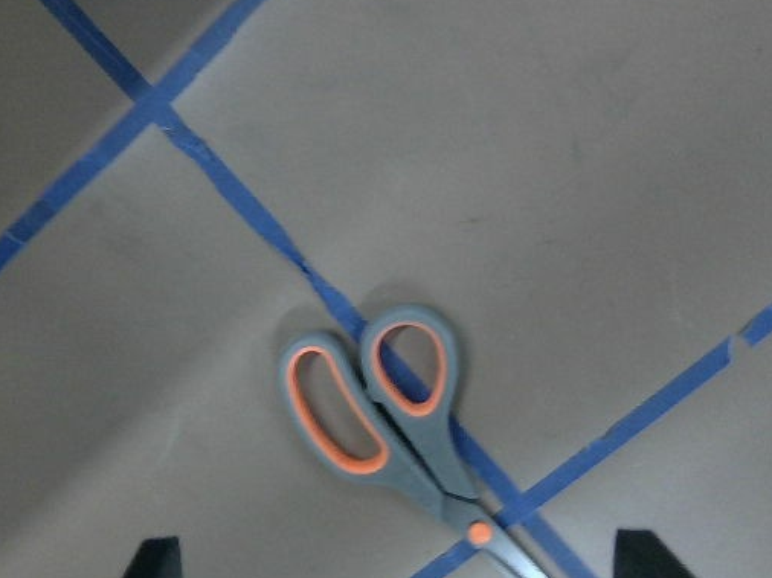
the scissors at 417,461 left/right of gripper	right
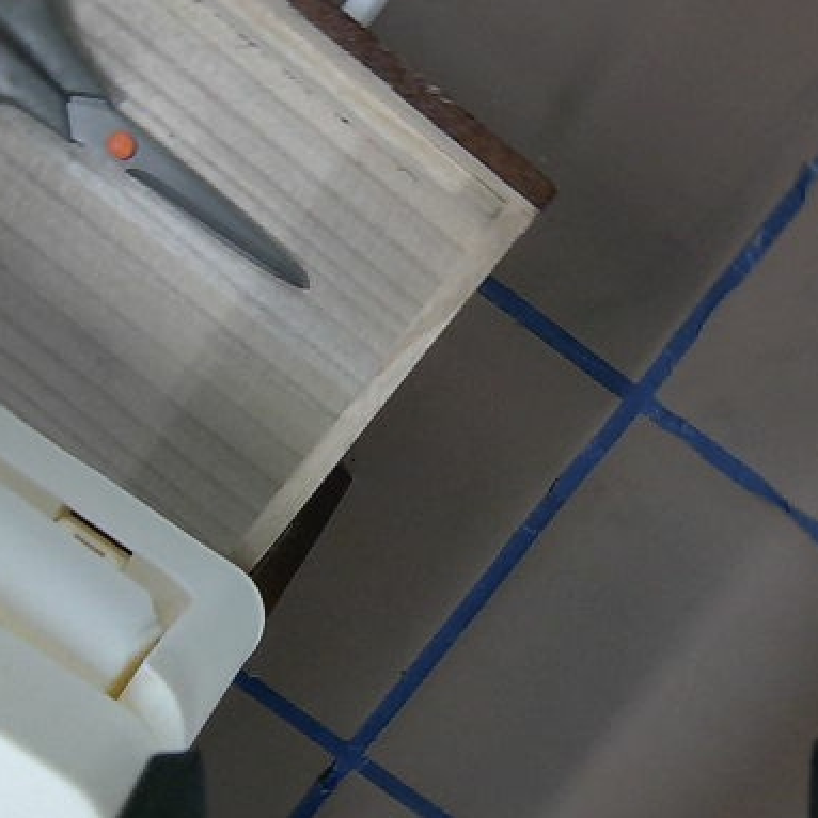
the scissors at 26,67 left/right of gripper	left
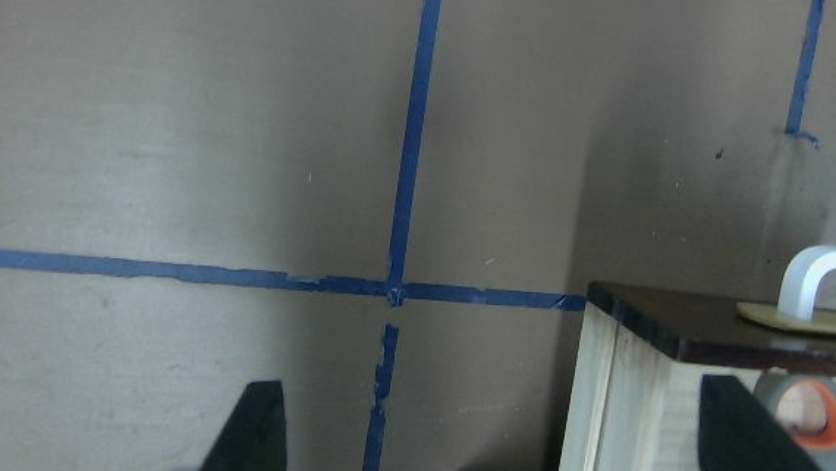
the handle at 813,263 left/right of gripper	right
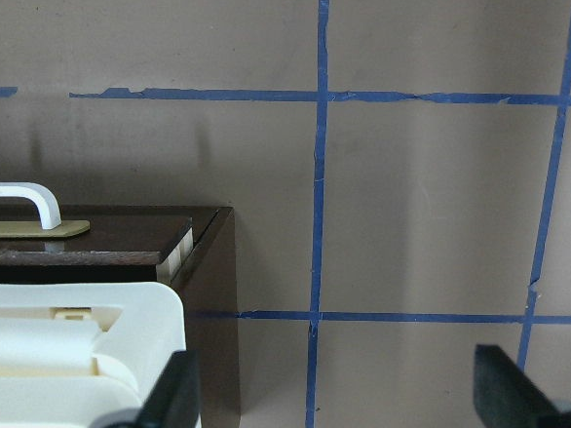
the handle at 31,191 left/right of gripper	left
